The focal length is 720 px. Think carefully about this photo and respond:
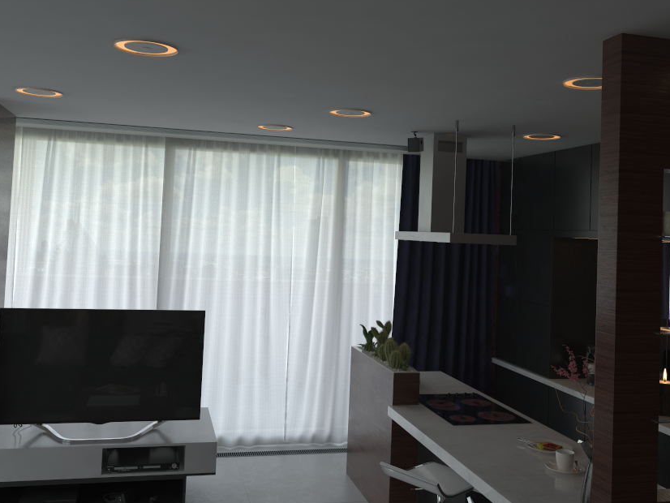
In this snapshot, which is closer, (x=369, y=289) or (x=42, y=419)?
(x=42, y=419)

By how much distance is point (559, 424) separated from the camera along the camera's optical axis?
550cm

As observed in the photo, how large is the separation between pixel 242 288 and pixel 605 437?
403cm

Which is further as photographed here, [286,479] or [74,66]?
[286,479]

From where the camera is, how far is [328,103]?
3.96m

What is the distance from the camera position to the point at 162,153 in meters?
5.94

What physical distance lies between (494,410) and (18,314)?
9.82ft

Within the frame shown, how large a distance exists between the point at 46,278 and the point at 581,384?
4.26 m

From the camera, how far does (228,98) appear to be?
3.94 metres

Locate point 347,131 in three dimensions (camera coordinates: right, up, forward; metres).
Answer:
(0.09, 0.85, 5.02)

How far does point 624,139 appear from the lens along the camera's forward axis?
2377 mm

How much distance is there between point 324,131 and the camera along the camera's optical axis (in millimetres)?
5111

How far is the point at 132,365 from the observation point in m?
4.63

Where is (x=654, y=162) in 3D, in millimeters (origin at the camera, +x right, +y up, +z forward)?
(1088, 302, 2406)

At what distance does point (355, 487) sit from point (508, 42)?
3735mm

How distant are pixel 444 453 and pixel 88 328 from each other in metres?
2.33

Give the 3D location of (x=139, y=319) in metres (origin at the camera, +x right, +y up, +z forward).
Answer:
(-1.24, -0.43, 4.63)

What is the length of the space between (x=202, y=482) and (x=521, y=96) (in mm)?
3558

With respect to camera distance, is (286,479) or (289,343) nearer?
(286,479)

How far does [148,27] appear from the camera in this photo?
2.58m

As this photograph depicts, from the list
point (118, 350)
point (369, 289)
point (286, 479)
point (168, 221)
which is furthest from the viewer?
point (369, 289)

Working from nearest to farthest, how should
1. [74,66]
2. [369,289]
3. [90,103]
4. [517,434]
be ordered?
[74,66] < [517,434] < [90,103] < [369,289]

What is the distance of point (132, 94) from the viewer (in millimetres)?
3950
